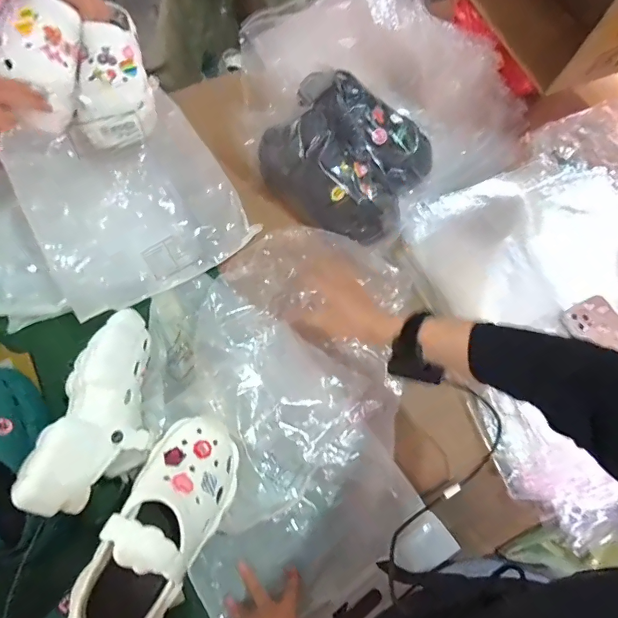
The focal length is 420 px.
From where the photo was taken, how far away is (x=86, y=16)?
2.034 ft

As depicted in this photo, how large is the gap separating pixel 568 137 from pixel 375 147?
0.390 meters

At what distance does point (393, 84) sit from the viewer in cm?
83.7

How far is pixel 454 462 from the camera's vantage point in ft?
2.054

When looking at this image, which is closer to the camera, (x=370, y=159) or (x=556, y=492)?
(x=556, y=492)

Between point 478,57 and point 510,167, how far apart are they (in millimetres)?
204

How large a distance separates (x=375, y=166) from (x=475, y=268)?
0.755 ft

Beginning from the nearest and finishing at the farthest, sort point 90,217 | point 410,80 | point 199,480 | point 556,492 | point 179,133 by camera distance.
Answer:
point 199,480
point 556,492
point 90,217
point 179,133
point 410,80

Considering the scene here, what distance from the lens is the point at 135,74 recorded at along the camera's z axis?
2.147ft

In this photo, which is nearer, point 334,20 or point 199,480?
point 199,480

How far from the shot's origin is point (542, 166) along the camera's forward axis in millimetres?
720

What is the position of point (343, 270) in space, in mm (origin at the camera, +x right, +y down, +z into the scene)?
(55, -62, 671)

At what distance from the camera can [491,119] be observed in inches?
29.74

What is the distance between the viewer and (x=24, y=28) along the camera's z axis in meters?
0.580

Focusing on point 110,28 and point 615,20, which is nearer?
point 615,20

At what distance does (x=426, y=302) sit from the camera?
0.699 m

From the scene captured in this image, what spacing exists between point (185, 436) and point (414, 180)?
0.528 metres

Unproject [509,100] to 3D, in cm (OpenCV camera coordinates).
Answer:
(35.5, -36.9, 74.5)

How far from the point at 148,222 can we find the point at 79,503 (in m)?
0.399

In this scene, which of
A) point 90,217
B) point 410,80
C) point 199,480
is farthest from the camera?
point 410,80

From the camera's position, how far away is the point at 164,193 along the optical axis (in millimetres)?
681

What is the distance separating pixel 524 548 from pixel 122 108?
0.861 m

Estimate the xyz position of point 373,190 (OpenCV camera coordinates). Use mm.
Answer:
(101, -187, 664)
